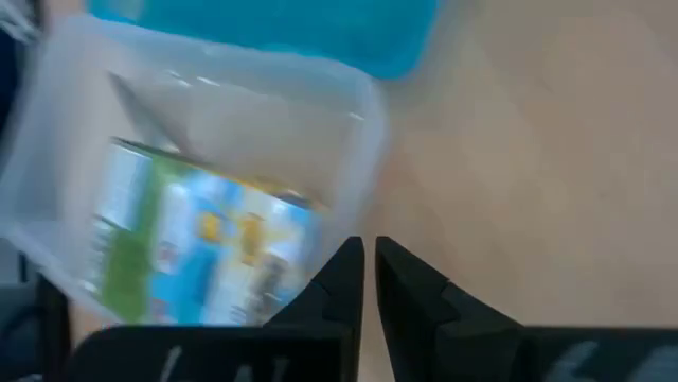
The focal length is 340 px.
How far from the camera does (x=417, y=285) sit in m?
0.07

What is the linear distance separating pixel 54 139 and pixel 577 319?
1.124 feet

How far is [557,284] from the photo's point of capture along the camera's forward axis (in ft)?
0.39

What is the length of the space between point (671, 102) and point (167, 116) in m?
0.24

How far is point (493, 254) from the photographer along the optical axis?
0.417ft

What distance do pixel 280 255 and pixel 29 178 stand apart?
25.5cm

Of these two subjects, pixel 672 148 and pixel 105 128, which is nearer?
pixel 672 148

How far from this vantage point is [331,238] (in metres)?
0.15

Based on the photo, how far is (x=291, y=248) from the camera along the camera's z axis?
0.356 feet

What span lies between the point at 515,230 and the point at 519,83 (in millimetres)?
57

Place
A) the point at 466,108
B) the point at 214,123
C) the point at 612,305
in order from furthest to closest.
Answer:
the point at 214,123
the point at 466,108
the point at 612,305

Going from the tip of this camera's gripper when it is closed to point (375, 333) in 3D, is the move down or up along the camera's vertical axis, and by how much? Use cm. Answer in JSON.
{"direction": "down", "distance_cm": 3.9}

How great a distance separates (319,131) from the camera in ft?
0.54

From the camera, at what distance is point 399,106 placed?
15.0cm

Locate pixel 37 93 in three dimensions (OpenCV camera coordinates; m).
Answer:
(-0.241, -0.079, 0.271)

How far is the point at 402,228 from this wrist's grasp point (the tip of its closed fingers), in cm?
3.7

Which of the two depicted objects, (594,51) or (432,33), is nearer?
(594,51)

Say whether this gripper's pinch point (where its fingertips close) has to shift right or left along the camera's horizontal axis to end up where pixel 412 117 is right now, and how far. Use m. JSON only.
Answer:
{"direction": "right", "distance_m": 0.022}

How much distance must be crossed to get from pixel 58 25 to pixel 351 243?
0.34 metres

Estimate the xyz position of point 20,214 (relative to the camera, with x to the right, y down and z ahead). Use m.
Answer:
(-0.229, 0.017, 0.244)

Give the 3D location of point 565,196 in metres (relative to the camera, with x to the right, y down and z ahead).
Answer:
(0.081, 0.002, 0.121)

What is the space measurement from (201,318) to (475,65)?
145mm

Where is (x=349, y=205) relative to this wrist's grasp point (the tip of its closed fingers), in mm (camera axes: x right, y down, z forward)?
(-5, -13, 44)

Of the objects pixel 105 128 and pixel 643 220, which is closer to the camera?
pixel 643 220

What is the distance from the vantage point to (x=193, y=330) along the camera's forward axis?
1.34 inches

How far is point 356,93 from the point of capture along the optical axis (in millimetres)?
159

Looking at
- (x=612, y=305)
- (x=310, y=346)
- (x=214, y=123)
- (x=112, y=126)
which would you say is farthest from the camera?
(x=112, y=126)
